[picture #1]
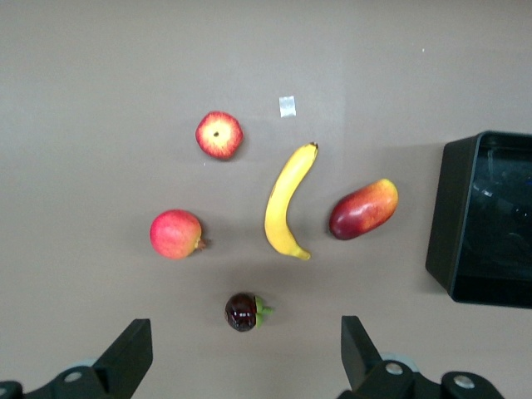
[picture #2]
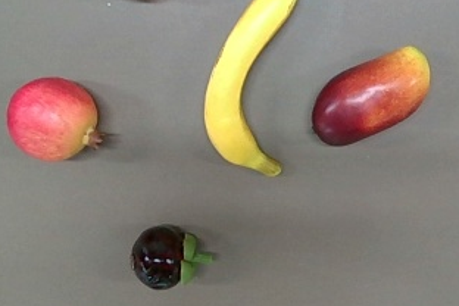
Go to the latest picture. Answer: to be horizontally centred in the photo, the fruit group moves right.
